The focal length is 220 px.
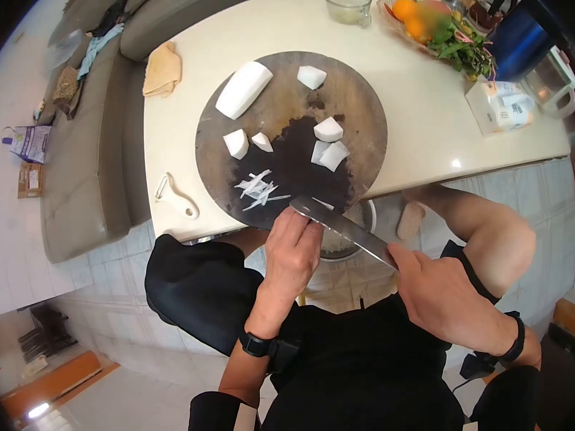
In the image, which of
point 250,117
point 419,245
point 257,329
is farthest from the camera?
point 419,245

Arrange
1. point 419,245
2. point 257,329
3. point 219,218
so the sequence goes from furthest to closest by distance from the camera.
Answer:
point 419,245 > point 219,218 > point 257,329

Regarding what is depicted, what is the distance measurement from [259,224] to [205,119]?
211 millimetres

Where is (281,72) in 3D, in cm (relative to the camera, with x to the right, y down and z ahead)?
(-1.0, -24.2, 31.6)

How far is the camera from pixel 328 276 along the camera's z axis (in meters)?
0.805

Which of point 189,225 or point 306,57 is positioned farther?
point 189,225

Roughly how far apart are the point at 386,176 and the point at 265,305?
0.914 ft

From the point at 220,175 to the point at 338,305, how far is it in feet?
2.276

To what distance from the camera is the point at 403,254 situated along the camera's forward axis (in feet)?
0.686

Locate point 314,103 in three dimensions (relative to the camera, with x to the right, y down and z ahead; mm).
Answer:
(41, -172, 307)

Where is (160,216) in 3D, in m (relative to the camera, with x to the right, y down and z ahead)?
(-0.264, -0.001, 0.408)

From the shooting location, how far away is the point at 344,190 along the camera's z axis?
0.987ft

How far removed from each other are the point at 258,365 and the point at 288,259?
0.191m

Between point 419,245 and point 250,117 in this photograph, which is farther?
point 419,245

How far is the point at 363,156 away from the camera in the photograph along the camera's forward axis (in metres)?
0.294

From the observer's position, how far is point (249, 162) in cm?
32.9

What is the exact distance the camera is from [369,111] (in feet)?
0.953

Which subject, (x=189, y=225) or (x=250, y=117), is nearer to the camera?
(x=250, y=117)

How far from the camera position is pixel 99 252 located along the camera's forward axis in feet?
3.784

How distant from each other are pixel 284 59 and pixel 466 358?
0.531 metres

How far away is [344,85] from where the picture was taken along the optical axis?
0.295 m

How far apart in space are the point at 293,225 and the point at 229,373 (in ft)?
0.855

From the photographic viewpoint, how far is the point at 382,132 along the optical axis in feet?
0.942
